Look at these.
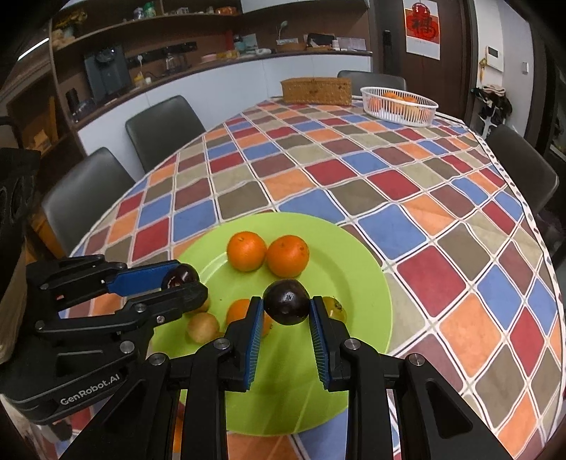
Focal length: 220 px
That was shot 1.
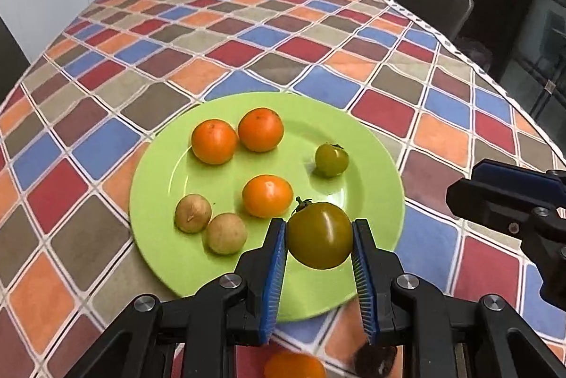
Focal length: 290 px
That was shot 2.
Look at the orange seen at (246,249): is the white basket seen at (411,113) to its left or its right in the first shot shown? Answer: Right.
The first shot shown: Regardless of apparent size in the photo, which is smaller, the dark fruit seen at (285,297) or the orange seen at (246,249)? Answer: The dark fruit.
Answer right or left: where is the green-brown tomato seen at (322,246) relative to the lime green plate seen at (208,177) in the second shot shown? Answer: Right.
